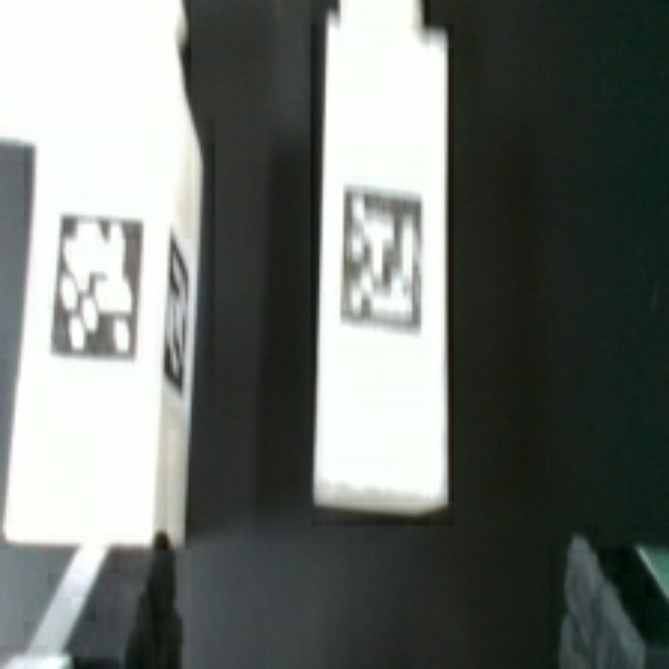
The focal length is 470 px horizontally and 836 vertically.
Q1. I'm checking: pixel column 604, row 34 further than 7 cm from the camera?
A1. yep

Q2. Of the two, pixel column 338, row 461 and pixel column 506, row 521, which one is farther back? Answer in a sentence.
A2. Pixel column 506, row 521 is more distant.

Q3. Which one is less deep in the scene, pixel column 210, row 404 or pixel column 380, row 261? Tell me briefly.
A3. Pixel column 380, row 261, I think.

Q4. How far away from the viewer does pixel column 646, row 123 sit? Answer in a sentence.
A4. The depth is 15.7 cm.

Q5. Has pixel column 395, row 568 got more than 6 cm of space between it and the camera?
A5. yep

Q6. What's the length of the vector from pixel column 646, row 123 to pixel column 506, row 521? Tell me briefly.
A6. Roughly 9.1 cm.

